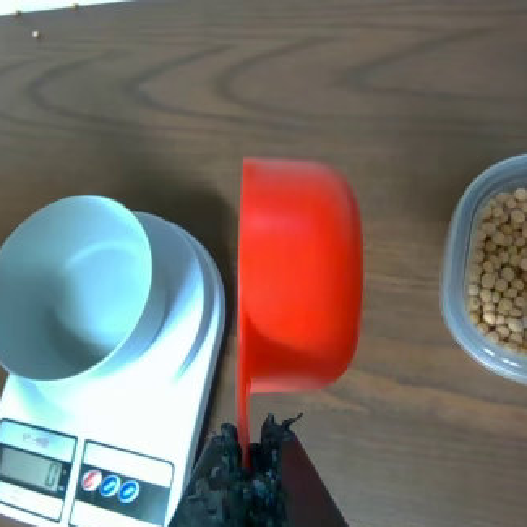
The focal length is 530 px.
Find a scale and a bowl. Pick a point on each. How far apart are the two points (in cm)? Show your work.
Scale: pixel (93, 440), depth: about 34.4 cm
Bowl: pixel (72, 302), depth: about 36.2 cm
Difference across the image: about 9.2 cm
Depth difference = 36.2 - 34.4 = 1.8 cm
Straight-line distance = sqrt(difference across the image^2 + depth difference^2) = sqrt(9.2^2 + 1.8^2) = 9.4 cm
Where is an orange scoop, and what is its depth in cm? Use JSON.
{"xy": [299, 289], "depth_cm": 9.5}
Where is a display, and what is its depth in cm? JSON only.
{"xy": [25, 467], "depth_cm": 35.6}
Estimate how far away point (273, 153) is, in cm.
40.2
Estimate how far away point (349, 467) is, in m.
0.311
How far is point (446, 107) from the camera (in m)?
0.371
